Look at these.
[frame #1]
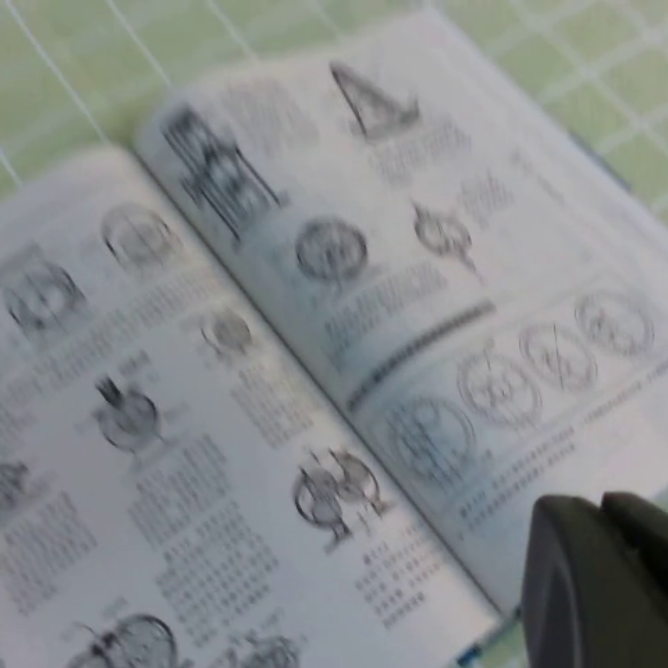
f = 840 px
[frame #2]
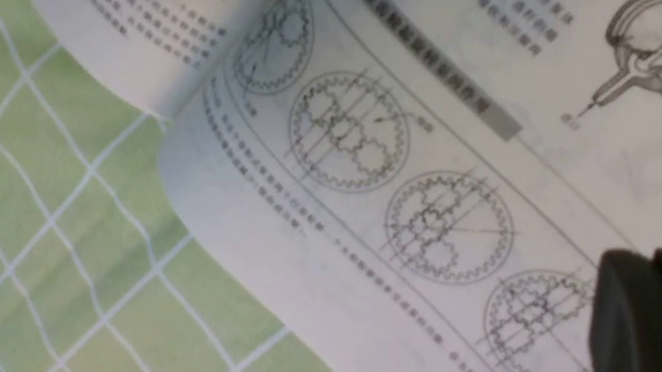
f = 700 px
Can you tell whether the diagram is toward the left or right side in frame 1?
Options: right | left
right
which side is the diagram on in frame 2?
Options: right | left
right
